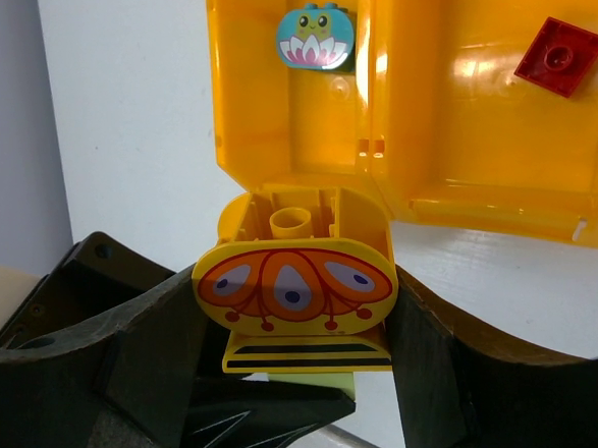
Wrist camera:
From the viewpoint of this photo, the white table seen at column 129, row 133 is 47 cm away.
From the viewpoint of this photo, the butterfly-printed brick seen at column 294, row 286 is 12 cm away.
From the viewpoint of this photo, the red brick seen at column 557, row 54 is 21 cm away.
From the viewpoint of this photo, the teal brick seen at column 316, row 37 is 27 cm away.
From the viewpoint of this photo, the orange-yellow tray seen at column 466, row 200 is 24 cm away.
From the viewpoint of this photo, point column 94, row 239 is 18 cm away.
